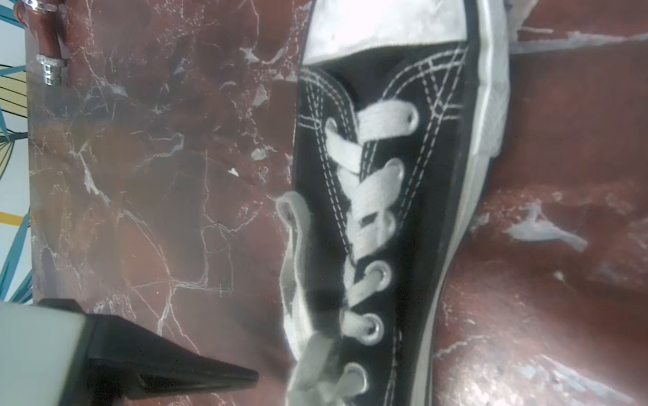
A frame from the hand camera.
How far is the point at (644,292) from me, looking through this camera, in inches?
4.1 inches

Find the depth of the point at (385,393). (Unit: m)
0.112 meters

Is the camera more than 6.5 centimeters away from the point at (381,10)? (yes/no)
yes

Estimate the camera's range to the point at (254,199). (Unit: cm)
22.3 centimeters

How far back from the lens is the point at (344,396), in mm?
113 millimeters

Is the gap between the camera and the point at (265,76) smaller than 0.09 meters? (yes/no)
no

